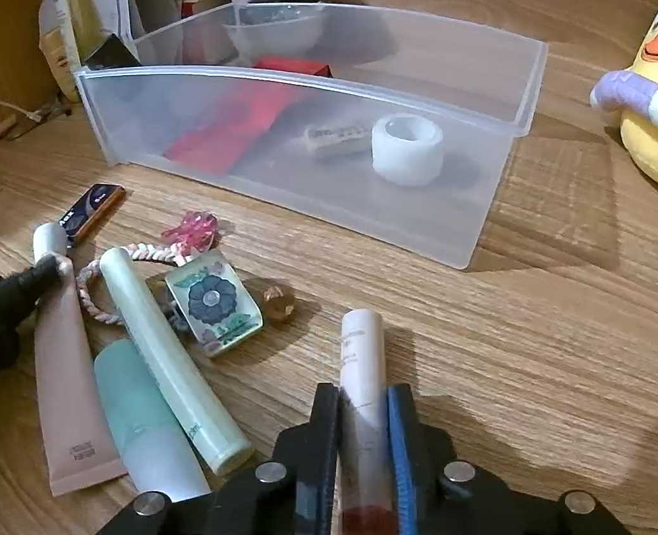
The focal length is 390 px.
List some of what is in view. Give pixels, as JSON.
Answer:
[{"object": "clear bin", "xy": [446, 206]}]

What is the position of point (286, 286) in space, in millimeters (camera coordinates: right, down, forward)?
(-18, 8, 165)

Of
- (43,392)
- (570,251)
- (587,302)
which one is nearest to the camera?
(43,392)

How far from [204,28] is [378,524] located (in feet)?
1.11

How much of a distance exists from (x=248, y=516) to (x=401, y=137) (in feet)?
0.40

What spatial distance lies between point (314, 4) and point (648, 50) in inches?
9.73

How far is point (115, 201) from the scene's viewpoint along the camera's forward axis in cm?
21.9

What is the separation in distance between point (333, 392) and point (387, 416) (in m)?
0.02

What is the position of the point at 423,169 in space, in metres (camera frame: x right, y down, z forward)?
(0.034, -0.036, 0.138)

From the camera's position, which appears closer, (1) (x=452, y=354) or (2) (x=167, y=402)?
(2) (x=167, y=402)

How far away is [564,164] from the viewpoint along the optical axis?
226mm

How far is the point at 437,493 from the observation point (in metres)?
0.07

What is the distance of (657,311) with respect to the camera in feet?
0.47

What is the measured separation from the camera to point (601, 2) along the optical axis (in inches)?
8.90

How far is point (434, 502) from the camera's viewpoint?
0.217 feet

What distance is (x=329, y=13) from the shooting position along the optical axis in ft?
0.83

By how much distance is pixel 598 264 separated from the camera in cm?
16.5

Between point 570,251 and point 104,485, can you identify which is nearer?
point 104,485
